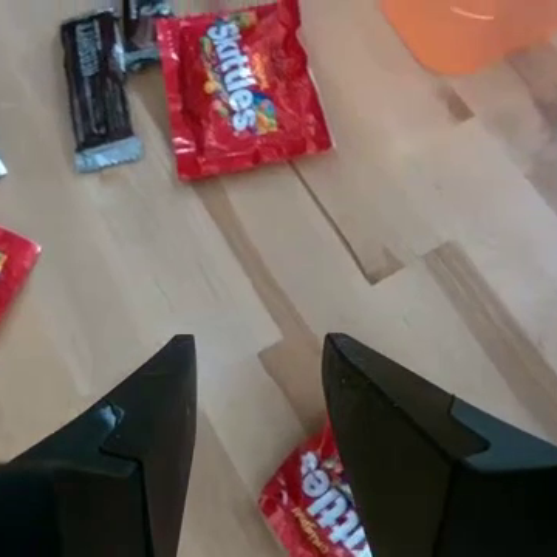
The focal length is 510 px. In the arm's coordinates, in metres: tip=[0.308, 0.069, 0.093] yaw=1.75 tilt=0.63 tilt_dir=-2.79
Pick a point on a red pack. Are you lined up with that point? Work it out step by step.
Red pack: at (313, 503)
Spot straight below the gripper: (281, 384)
Gap right in the picture ~ 0.011 m
Gap up in the picture ~ -0.044 m
Picture right, in the arm's axes = (cos(yaw), sin(yaw)) = (cos(1.75), sin(1.75)) = (-0.178, 0.984)
Picture up, in the arm's axes = (-sin(yaw), cos(yaw)) = (-0.984, -0.178)
Move = gap right * picture right + gap up * picture up = 0.011 * (-0.178, 0.984) + (-0.044) * (-0.984, -0.178) = (0.041, 0.019) m
Goal = tip + move = (0.308, 0.069) + (0.041, 0.019) = (0.349, 0.088) m
Length of the move = sqrt(0.041**2 + 0.019**2) = 0.045 m
Lined up (within 0.02 m)? 0.045 >= 0.02, so no
